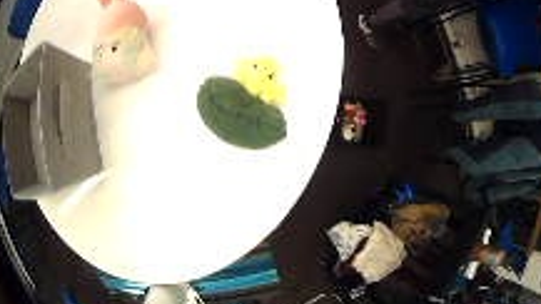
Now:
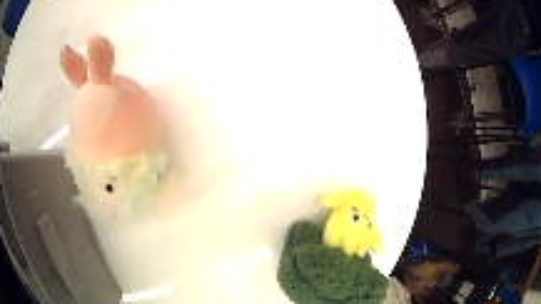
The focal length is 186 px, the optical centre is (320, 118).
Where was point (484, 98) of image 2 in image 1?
[469, 51]
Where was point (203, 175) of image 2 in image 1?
[166, 55]
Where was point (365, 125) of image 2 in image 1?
[275, 21]
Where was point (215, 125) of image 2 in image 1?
[176, 27]
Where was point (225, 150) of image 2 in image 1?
[180, 39]
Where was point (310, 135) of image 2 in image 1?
[233, 27]
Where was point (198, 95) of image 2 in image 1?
[167, 13]
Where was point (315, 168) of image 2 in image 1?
[236, 47]
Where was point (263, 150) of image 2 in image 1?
[202, 37]
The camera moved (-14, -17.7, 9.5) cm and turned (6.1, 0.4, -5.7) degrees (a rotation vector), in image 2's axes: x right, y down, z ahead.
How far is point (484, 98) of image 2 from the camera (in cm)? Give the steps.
Match in image 1: (469, 51)
Lens distortion: too large to triangulate
Depth ~ 175.8 cm
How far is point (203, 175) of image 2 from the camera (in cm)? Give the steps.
Match in image 1: (166, 55)
Lens distortion: too large to triangulate
Depth ~ 18.2 cm
